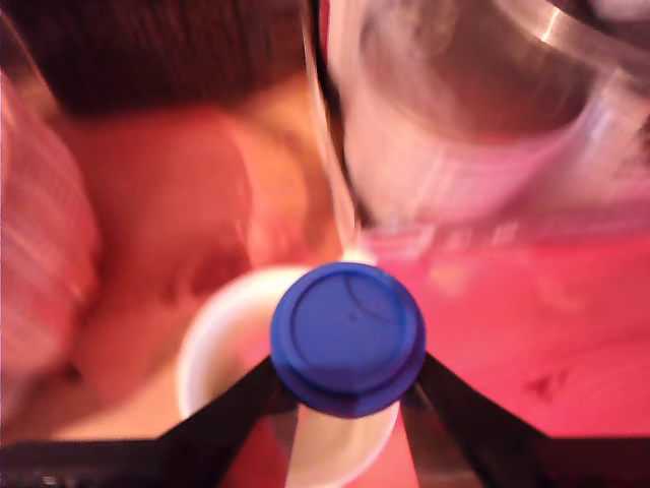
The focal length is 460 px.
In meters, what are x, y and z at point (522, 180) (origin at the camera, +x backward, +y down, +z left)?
(-0.221, -0.032, -0.094)

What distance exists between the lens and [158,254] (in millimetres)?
269

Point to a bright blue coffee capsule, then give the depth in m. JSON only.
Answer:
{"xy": [347, 336], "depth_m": 0.093}

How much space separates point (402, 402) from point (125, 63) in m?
0.255

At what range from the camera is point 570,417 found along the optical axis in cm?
24.9

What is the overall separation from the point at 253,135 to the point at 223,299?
16.1cm

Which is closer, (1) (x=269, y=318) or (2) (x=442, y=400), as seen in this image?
(2) (x=442, y=400)

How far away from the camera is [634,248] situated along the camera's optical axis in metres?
0.295

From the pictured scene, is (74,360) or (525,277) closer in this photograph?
(74,360)

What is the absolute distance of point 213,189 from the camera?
11.38 inches

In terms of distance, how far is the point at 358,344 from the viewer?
0.092 meters

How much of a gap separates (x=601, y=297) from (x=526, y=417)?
3.57 inches

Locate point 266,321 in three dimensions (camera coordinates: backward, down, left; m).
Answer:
(-0.219, 0.035, 0.029)

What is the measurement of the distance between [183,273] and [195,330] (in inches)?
3.84

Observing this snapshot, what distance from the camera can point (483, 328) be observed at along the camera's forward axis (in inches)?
10.44

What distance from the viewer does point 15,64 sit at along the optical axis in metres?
0.296

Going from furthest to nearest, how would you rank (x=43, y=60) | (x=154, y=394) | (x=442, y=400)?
1. (x=43, y=60)
2. (x=154, y=394)
3. (x=442, y=400)

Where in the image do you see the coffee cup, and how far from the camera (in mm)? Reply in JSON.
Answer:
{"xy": [209, 350], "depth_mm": 181}

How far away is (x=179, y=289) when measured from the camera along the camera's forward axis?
26.1 centimetres
